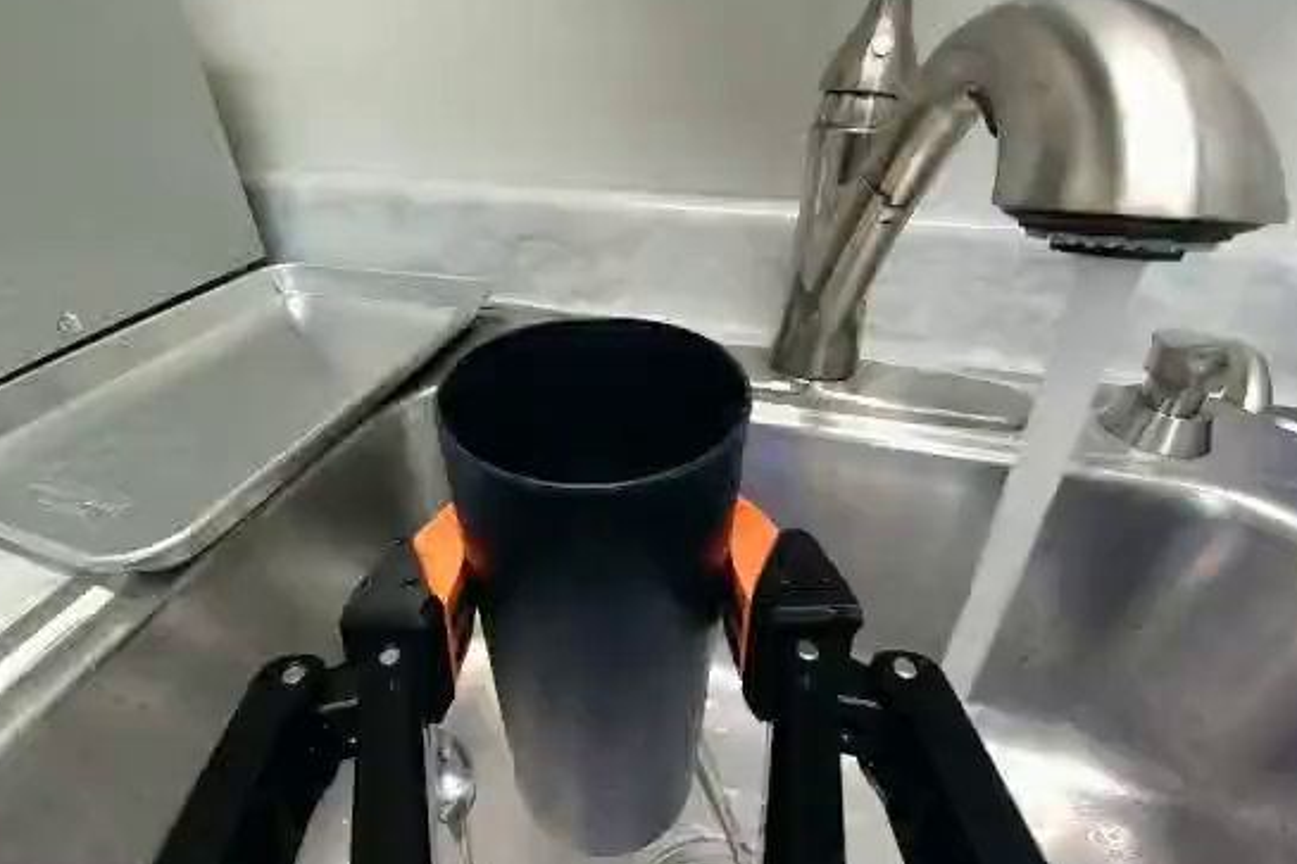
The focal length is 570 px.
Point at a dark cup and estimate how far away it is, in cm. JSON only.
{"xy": [589, 434], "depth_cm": 16.9}
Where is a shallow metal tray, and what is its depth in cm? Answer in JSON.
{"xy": [113, 458], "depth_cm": 32.4}
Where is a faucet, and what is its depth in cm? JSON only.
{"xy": [1138, 153], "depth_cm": 11.1}
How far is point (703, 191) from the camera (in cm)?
43.5
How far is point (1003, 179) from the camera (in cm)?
13.3
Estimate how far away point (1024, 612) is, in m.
0.339
